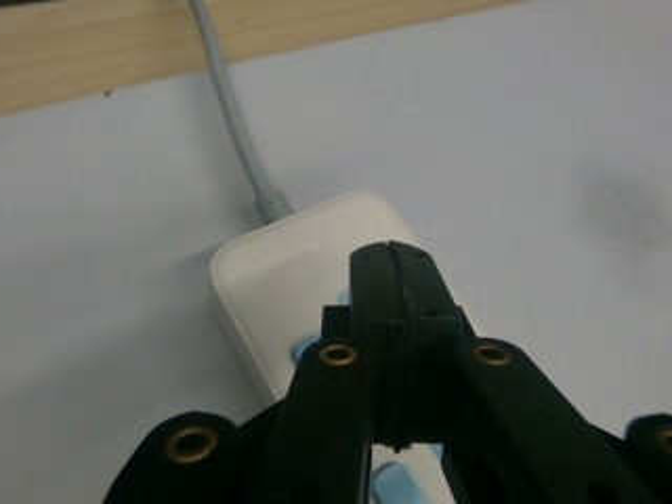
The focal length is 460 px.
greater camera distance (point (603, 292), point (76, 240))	Point (603, 292)
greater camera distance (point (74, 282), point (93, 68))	Point (93, 68)
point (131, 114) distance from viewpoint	0.198 metres
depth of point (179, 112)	0.204 metres
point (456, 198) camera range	0.215 metres
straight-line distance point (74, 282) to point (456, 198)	0.163 metres
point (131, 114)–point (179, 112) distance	0.020 metres
